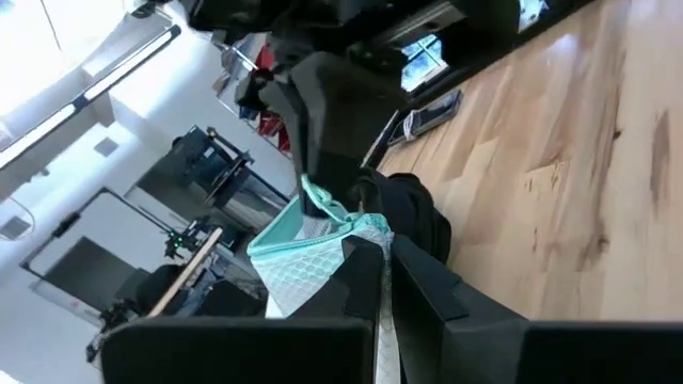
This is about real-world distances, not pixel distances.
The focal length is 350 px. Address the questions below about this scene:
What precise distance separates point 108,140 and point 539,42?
13.480 ft

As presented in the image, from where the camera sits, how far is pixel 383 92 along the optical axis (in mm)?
175

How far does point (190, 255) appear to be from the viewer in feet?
10.049

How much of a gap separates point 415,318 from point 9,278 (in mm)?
4315

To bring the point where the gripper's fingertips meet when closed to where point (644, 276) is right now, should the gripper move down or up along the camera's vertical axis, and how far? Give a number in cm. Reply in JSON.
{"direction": "down", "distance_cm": 2.9}

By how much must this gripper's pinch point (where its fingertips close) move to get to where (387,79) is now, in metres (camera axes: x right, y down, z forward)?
(0.012, -0.078, 0.066)

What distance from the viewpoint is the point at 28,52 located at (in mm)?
2838

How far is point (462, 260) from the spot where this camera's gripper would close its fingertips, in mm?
248

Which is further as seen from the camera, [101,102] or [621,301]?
[101,102]

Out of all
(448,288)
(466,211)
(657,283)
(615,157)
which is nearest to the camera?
(448,288)

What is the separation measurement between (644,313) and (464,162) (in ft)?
0.924

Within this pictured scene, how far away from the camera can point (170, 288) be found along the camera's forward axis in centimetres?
268.1

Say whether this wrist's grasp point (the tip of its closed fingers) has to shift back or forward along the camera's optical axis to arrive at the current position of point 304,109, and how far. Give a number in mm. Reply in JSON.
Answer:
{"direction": "forward", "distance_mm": 77}

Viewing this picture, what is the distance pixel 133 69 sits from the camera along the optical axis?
3651 mm

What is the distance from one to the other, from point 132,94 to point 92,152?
731mm

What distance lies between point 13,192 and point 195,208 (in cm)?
161.9

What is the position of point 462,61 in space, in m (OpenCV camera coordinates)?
(0.053, -0.061, 0.156)

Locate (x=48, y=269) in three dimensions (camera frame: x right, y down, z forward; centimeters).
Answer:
(-277.0, 69.3, 319.6)

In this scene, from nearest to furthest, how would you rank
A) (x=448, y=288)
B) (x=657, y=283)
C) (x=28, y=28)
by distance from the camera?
1. (x=448, y=288)
2. (x=657, y=283)
3. (x=28, y=28)

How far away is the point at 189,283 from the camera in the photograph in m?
2.843

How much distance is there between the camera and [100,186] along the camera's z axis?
347.5cm

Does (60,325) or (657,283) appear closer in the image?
(657,283)

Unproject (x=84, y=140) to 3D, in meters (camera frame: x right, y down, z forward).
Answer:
(-2.641, -0.558, 3.474)

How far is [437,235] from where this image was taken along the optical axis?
1.058 feet

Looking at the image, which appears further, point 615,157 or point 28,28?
point 28,28

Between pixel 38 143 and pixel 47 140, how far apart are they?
0.539 ft

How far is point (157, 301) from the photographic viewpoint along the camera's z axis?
8.646 feet
